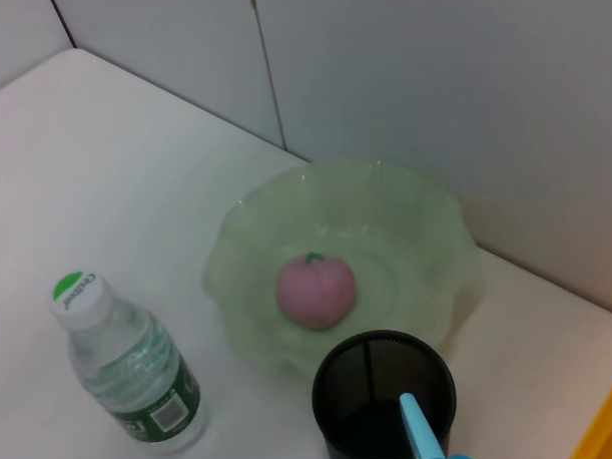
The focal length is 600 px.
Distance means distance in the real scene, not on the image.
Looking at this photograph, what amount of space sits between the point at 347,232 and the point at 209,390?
0.186 metres

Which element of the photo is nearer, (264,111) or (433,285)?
(433,285)

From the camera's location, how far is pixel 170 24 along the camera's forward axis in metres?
0.640

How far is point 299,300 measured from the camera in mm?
475

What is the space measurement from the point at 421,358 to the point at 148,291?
0.916 feet

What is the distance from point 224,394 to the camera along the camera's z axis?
474mm

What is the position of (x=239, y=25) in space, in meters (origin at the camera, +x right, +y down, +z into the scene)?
(-0.060, -0.186, 0.558)

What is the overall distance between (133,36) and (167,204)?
0.228 m

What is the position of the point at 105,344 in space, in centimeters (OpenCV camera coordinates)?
(-11.7, 6.7, 35.7)

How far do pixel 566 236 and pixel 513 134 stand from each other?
94 millimetres

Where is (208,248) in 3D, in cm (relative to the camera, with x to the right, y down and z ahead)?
(-9.2, 1.8, 57.7)

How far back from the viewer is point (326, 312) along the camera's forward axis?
0.477 meters

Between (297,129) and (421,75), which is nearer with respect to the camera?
(421,75)

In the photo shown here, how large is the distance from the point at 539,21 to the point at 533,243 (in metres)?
0.193

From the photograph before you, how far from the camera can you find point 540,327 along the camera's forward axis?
0.479m

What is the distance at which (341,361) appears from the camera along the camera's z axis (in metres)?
0.381

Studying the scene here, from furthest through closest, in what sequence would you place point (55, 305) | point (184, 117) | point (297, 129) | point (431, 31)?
point (184, 117)
point (297, 129)
point (431, 31)
point (55, 305)

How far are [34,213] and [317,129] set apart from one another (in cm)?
30.7

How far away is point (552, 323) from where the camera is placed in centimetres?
48.0

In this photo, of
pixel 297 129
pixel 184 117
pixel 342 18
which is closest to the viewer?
pixel 342 18

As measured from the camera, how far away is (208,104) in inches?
27.76

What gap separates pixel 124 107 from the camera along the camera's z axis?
0.739 metres
